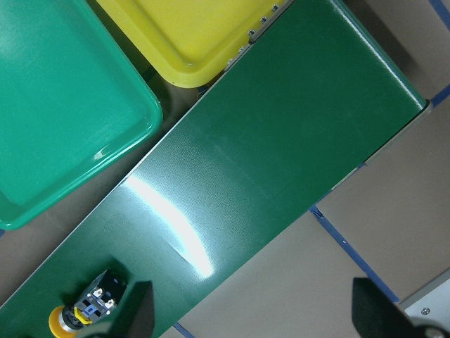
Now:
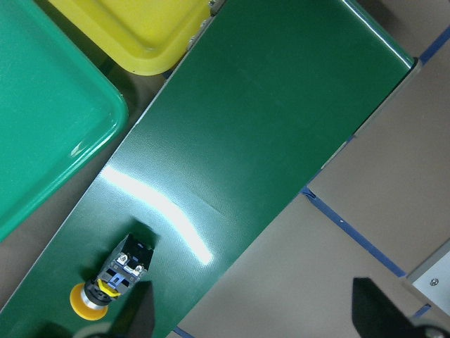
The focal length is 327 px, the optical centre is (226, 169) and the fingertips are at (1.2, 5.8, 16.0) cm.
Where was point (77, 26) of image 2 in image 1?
[126, 34]
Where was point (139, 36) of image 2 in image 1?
[181, 52]
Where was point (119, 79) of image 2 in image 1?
[159, 87]
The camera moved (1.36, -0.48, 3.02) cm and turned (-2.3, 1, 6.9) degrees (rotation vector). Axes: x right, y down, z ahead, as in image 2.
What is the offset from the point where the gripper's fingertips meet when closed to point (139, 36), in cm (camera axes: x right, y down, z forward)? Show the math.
Match in image 1: (181, 52)
Lens distortion: small
Corrected for the turn = (181, 52) rotated by (2.3, -1, -6.9) degrees = (160, 43)
Disparity in x = 160 − 139 = 21 px
Pixels from centre = 160 − 226 = -66 px
Depth = (focal length × move right − pixels from centre × move ahead) / disparity = (327 × 1.36 − (-66) × 3.02) / 21 = (444.72 − (-199.32)) / 21 = 644.04 / 21 = 30.7 cm
Right of the camera = (x − centre x) × depth / focal length = (139 − 226) × 30.7 / 327 = -8.2 cm
Down from the camera = (y − centre y) × depth / focal length = (36 − 169) × 30.7 / 327 = -12.5 cm
From the fingertips = (right, down, depth) − fingertips = (-8.2, -12.5, 30.7) − (1.2, 5.8, 16.0) = (-9.4, -18.3, 14.7) cm
Would closing now pinch that exact spot? no
